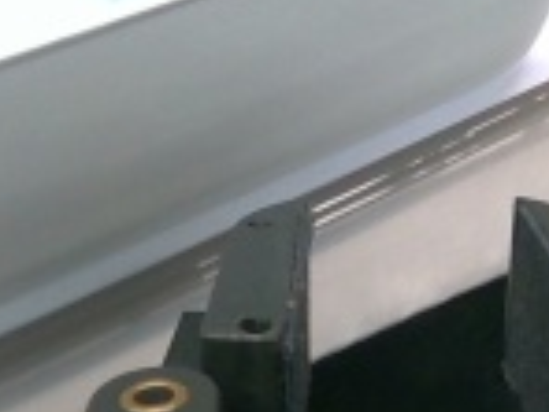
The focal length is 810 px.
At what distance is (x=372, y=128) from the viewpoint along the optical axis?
0.729 feet

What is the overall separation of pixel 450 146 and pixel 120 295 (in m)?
0.099

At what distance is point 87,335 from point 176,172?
0.142 feet

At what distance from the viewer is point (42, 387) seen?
0.595 ft

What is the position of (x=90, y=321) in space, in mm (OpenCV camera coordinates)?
(-42, 27, 191)

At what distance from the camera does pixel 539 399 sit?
9.3cm

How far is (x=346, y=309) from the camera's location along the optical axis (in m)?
0.194

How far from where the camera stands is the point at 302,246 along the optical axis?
0.103 m

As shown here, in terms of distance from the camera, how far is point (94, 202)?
0.178 m

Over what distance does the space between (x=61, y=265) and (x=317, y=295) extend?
0.061m

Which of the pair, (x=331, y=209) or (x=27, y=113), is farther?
(x=331, y=209)

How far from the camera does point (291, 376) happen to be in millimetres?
81

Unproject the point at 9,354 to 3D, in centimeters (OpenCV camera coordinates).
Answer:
(-6.0, 3.4, 18.6)

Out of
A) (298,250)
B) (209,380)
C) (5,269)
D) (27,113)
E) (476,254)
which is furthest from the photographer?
(476,254)

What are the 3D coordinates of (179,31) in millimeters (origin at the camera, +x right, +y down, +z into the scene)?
(-17, -32, 151)

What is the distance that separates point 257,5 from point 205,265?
70 millimetres

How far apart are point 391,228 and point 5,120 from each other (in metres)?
0.103

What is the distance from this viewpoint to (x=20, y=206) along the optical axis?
0.542ft

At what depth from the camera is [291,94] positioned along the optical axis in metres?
0.187

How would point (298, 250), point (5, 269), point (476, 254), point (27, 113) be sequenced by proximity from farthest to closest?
point (476, 254) > point (5, 269) > point (27, 113) > point (298, 250)

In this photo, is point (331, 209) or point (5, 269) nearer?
point (5, 269)

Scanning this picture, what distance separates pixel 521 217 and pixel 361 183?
114mm
